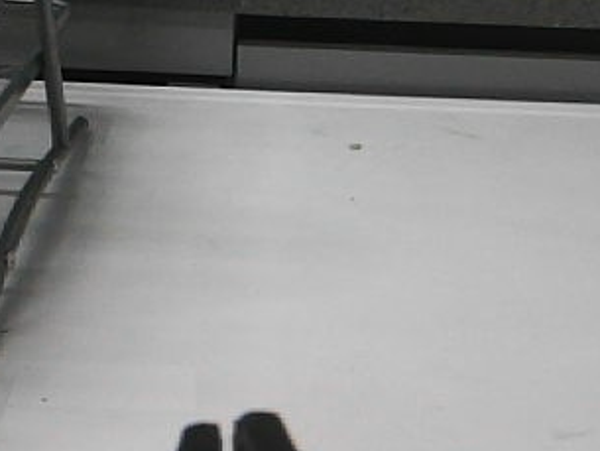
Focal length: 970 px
(1) Please report how much more distance separates the camera from point (x=254, y=239) than from point (x=183, y=390).
[A] 0.111 m
[B] 0.051 m
Solution: [A] 0.111 m
(2) Can you see whether point (x=557, y=225) or point (x=270, y=325) is farther from the camera?
[A] point (x=270, y=325)
[B] point (x=557, y=225)
Solution: [B] point (x=557, y=225)
(3) What's the 3D distance point (x=270, y=325) to point (x=538, y=44)?
[A] 1.141 m
[B] 0.619 m
[C] 0.182 m
[D] 0.336 m
Solution: [D] 0.336 m
(4) Can you tell how far point (x=538, y=44) is from the camera?
[A] 0.461 m
[B] 0.675 m
[C] 0.988 m
[D] 1.446 m
Solution: [B] 0.675 m
